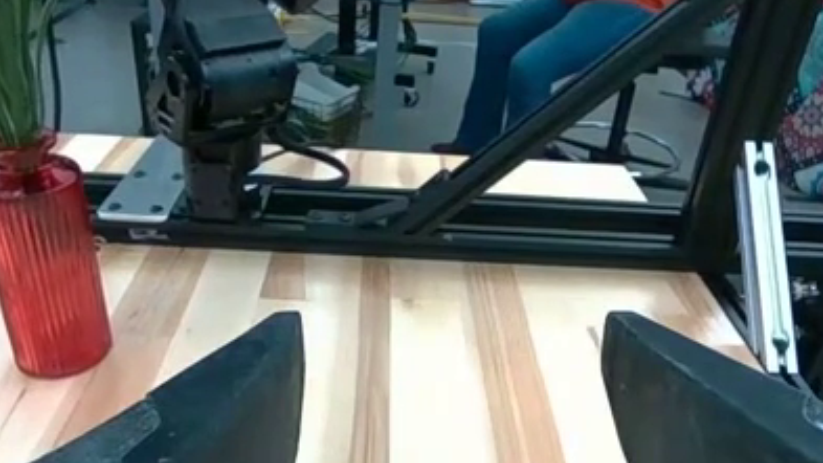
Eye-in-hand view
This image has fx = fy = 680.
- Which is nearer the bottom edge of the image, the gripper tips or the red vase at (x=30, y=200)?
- The gripper tips
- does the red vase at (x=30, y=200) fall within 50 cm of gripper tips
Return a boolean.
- True
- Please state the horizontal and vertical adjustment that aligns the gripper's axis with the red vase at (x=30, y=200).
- 18.5 cm to the left / 4.2 cm down
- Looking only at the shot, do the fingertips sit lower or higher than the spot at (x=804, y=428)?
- Higher
